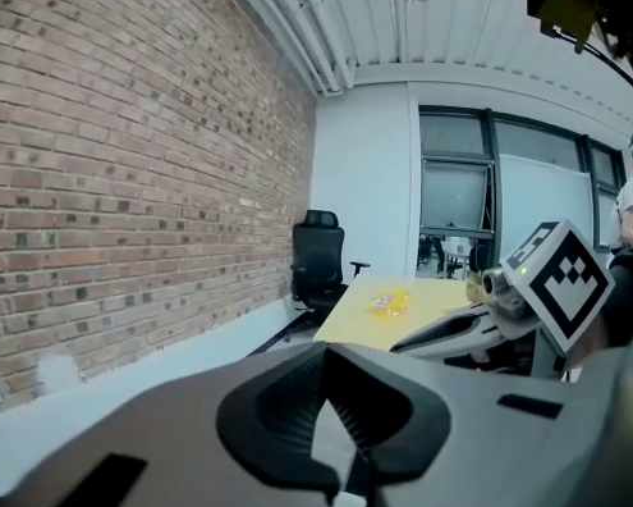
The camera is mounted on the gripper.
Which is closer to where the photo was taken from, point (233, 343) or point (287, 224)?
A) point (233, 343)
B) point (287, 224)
A) point (233, 343)
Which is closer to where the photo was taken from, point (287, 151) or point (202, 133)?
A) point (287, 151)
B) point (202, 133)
B) point (202, 133)
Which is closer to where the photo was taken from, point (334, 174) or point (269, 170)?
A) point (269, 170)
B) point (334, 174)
A) point (269, 170)
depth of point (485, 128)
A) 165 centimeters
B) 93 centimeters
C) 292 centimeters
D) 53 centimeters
A) 165 centimeters
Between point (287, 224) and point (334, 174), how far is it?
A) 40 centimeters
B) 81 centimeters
B) 81 centimeters
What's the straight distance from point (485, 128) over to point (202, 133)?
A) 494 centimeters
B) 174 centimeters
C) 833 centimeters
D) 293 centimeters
D) 293 centimeters
